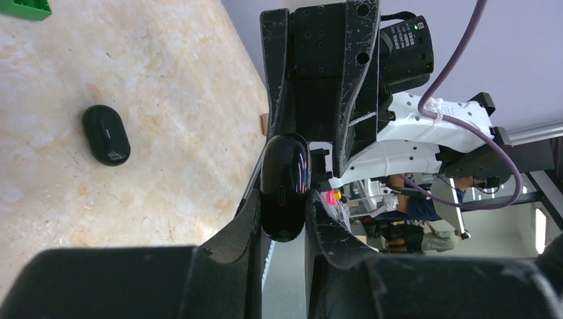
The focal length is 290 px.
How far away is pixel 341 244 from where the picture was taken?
79mm

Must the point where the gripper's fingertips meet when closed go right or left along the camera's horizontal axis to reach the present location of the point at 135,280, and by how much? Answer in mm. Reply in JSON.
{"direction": "left", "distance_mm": 17}

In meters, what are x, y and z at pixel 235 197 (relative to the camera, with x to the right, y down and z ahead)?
(-0.092, 0.067, 0.518)

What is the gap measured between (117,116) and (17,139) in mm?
89

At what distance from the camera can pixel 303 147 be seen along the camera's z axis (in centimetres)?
13.5

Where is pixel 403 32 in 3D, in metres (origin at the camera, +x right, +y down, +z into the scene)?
(0.109, -0.117, 0.264)

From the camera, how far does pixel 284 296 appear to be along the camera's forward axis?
0.584 meters

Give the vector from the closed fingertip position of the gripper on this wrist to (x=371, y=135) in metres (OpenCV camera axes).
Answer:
(0.064, -0.038, 0.066)

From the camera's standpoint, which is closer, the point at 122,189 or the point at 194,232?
the point at 122,189

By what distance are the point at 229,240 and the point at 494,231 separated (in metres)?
4.796

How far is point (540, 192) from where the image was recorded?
3847 millimetres

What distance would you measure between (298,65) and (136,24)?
0.307 meters

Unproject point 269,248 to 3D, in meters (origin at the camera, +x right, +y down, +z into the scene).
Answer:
(-0.034, 0.178, 0.571)

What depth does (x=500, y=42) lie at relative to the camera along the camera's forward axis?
639mm

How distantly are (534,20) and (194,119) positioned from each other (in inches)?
28.59

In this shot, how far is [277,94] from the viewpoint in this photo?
189 mm

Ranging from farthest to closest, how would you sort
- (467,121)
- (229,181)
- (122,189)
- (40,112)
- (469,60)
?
(469,60) → (229,181) → (467,121) → (122,189) → (40,112)

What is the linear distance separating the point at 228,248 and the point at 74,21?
1.218 feet

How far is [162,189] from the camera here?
37.6 cm

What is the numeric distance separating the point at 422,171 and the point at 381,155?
7.2 cm

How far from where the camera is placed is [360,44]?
18.5 cm

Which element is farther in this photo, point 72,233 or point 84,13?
point 84,13

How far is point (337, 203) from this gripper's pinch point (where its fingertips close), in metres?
0.956

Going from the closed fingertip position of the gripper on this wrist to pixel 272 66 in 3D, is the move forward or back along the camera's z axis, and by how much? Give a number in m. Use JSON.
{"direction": "forward", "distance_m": 0.049}

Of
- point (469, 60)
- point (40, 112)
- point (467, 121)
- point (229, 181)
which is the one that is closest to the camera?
point (40, 112)

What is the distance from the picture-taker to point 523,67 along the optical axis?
0.666 m

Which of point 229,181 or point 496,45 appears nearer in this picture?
point 229,181
